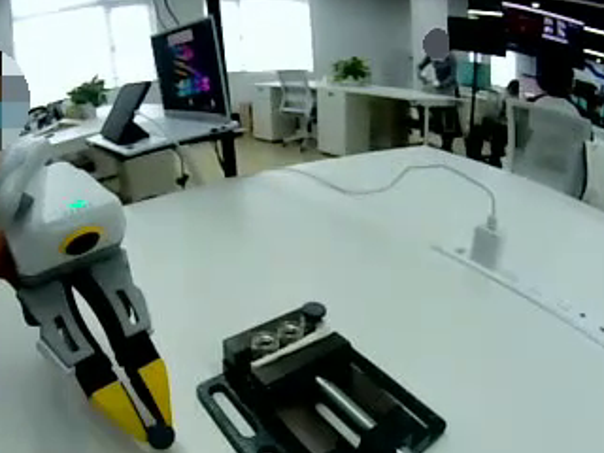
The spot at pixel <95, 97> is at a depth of 276 centimetres.
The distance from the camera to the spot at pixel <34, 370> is 30 centimetres.
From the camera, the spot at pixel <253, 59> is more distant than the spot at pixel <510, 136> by 283 centimetres.
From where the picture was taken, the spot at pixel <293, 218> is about 64 centimetres away.
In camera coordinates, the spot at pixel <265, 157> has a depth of 385 centimetres.
